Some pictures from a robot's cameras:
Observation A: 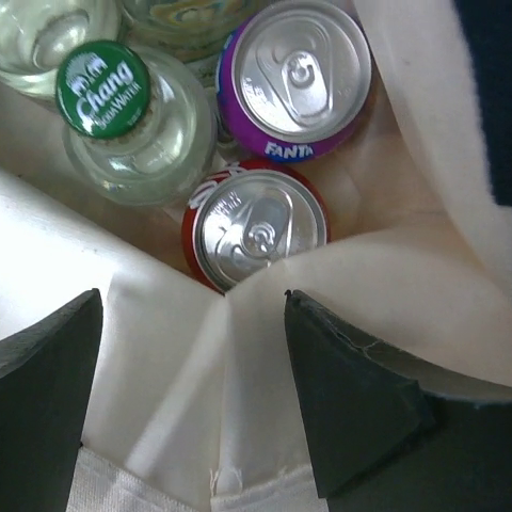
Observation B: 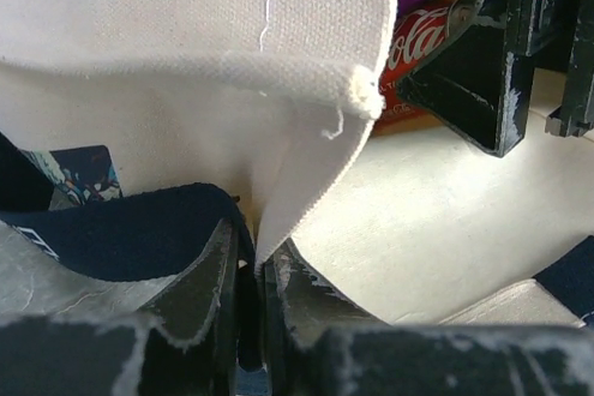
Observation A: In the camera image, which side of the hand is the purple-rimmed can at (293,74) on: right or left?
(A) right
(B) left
A

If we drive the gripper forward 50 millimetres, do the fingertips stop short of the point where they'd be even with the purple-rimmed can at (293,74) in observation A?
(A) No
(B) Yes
B

